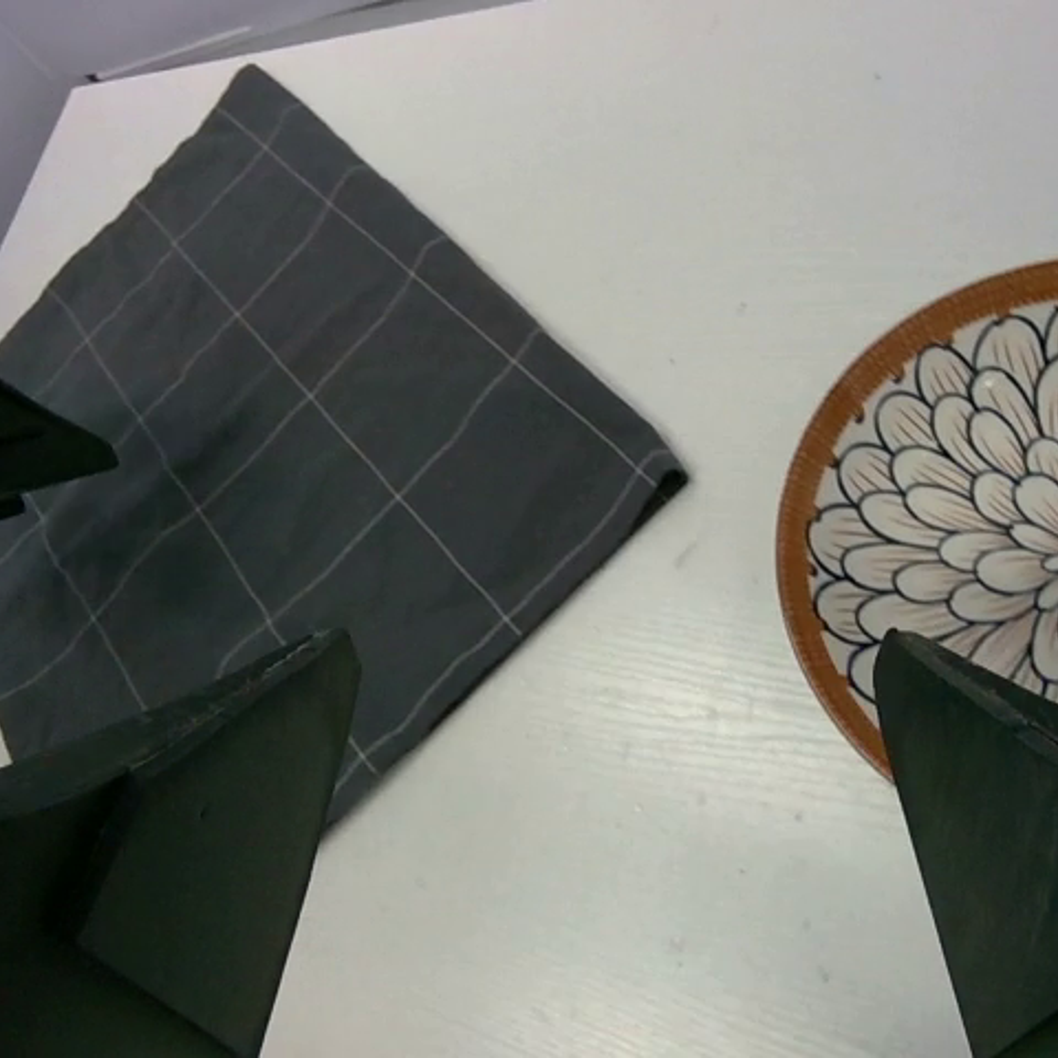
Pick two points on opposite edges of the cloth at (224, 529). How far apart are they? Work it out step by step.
Real span ≈ 36.6 cm
Opposite edges: (11, 756), (473, 265)
Apparent span = √((473 - 11)² + (756 - 265)²) = 674 px
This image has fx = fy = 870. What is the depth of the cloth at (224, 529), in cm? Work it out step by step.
Distance from the camera = focal length × real span / apparent span = 870 × 36.6 / 674 = 47.2 cm
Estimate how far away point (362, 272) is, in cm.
48.8
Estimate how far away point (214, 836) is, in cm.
9.9
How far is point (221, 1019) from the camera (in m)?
0.100
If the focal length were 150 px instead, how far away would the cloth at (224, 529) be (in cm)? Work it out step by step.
Distance from the camera = focal length × real span / apparent span = 150 × 36.6 / 674 = 8.1 cm
